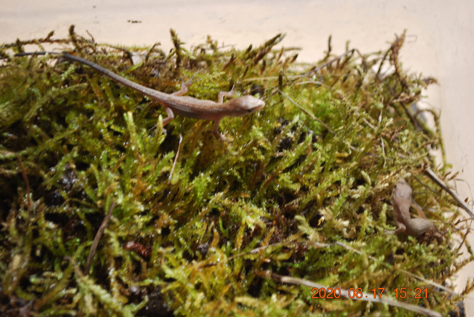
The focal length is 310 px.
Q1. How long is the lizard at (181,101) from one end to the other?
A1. 6.3 centimetres.

